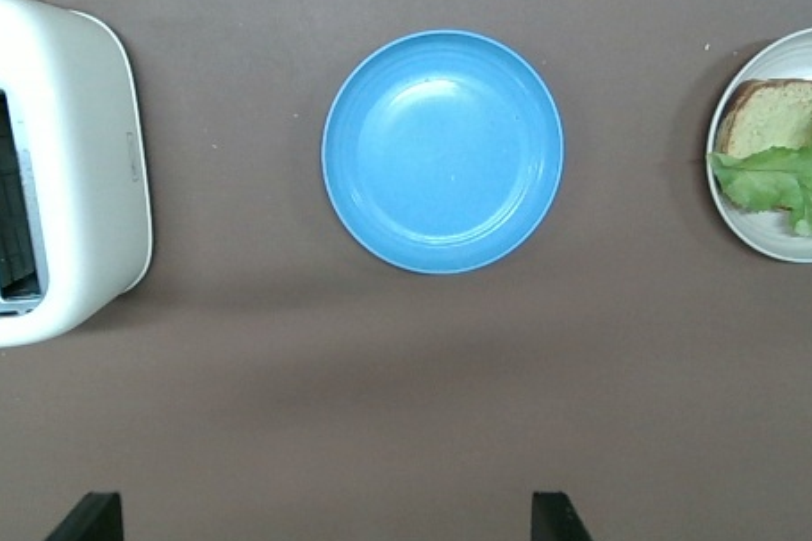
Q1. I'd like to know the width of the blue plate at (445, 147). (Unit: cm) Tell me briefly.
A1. To fit around the blue plate at (445, 147), the fingers should spread 19.9cm.

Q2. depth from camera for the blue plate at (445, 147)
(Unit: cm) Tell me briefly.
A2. The range from the camera to the blue plate at (445, 147) is 58.2cm.

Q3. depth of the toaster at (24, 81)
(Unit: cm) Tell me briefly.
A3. The toaster at (24, 81) appears at a camera distance of 41.1cm.

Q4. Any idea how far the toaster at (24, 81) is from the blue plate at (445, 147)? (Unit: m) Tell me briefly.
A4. A string stretched from the toaster at (24, 81) to the blue plate at (445, 147) would measure 0.320m.

